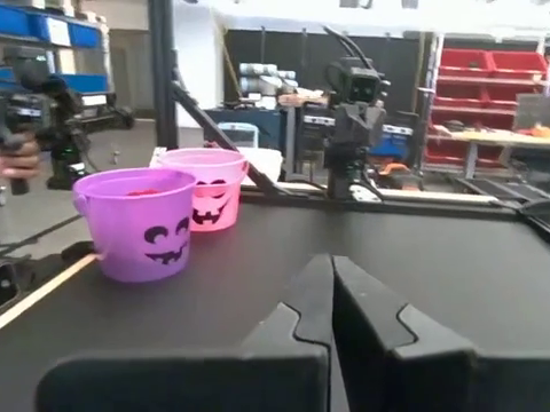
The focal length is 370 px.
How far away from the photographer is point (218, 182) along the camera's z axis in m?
0.60

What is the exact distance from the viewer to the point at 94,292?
1.461 ft

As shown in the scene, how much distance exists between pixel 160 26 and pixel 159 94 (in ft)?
0.40

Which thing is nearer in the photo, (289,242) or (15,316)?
(15,316)

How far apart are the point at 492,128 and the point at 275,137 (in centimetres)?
229.8

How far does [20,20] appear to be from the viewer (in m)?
3.75

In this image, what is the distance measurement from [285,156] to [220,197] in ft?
7.11

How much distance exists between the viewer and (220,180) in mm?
597

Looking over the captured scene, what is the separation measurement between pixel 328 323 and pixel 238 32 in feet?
13.77

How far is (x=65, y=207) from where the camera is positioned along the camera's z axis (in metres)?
3.36

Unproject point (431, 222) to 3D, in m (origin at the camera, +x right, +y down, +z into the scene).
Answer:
(0.296, 0.031, 0.682)

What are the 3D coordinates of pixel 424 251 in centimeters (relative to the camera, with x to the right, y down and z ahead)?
(23.5, 7.1, 56.6)

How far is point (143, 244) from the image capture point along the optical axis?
44.9 cm

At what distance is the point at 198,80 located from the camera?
3894mm

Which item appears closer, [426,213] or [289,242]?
[289,242]

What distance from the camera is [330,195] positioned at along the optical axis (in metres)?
0.77

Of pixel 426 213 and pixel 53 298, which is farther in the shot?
pixel 426 213

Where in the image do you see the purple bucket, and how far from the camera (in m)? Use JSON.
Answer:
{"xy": [143, 223], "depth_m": 0.437}
